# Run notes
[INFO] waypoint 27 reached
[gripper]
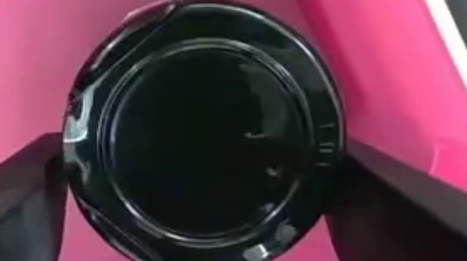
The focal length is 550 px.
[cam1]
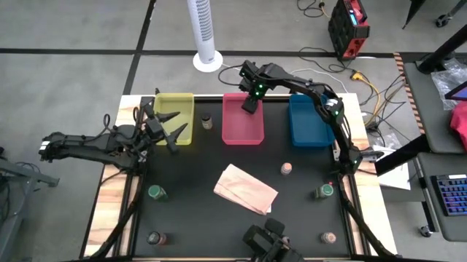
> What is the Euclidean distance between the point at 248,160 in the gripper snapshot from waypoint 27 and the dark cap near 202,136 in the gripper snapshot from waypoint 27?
0.3 in
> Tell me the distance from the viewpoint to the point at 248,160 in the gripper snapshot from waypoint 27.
3.6 in
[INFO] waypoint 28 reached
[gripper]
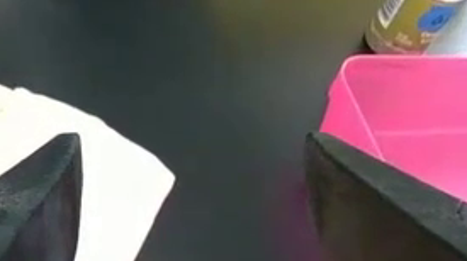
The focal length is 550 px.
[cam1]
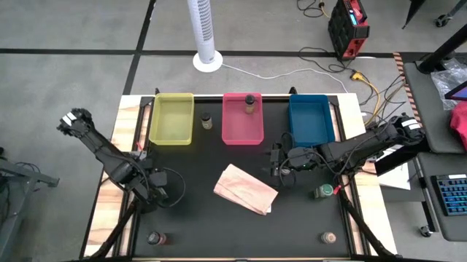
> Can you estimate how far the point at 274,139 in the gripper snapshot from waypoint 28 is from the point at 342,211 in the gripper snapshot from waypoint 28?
10.6 in
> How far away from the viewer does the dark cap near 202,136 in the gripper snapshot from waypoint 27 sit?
3.5 in
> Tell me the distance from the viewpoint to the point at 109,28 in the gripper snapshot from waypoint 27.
7.2 in
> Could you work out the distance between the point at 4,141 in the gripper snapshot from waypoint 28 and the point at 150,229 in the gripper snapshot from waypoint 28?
3.7 in
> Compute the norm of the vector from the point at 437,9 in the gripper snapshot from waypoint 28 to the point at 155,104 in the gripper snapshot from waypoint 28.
8.0 in
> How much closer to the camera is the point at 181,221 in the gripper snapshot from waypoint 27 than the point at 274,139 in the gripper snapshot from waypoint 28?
10.7 in
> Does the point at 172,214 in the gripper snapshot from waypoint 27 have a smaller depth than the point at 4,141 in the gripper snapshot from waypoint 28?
yes
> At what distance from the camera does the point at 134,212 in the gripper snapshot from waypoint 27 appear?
3.6 in
